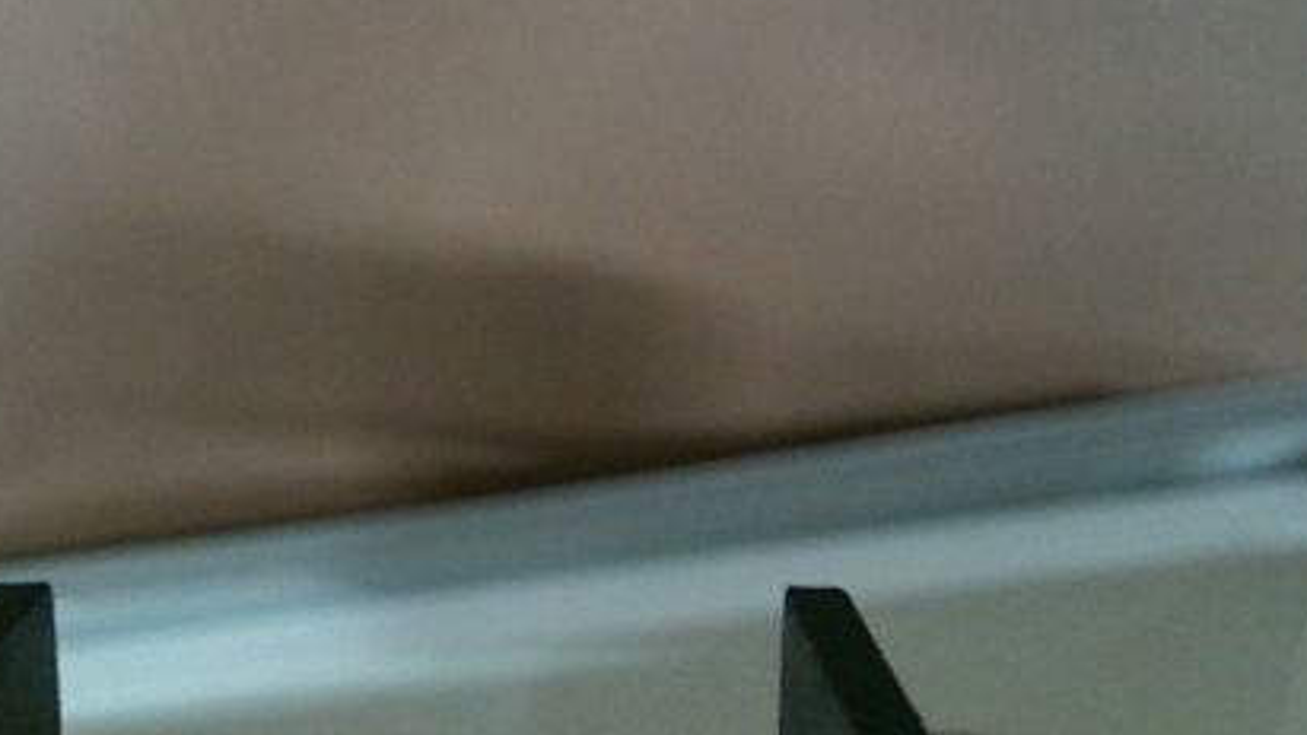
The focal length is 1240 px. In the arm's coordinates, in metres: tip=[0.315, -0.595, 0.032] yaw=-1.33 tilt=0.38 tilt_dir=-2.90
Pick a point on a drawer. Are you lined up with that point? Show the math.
Drawer: at (586, 513)
Where the gripper would land: (432, 453)
Offset right in the image ≈ 0.025 m
Offset up in the image ≈ -0.004 m
Image right, in the arm's axes = (cos(yaw), sin(yaw)) = (cos(-1.33), sin(-1.33)) = (0.238, -0.971)
Image up, in the arm's axes = (-sin(yaw), cos(yaw)) = (0.971, 0.238)
Move = offset right · image right + offset up · image up = 0.025 · (0.238, -0.971) + (-0.004) · (0.971, 0.238) = (0.002, -0.025) m
New position = tip + move = (0.315, -0.595) + (0.002, -0.025) = (0.317, -0.620) m
Distance to move = √(0.002² + (-0.025)²) = 0.025 m
Lined up (within 0.02 m)? 0.025 ≥ 0.02, so no
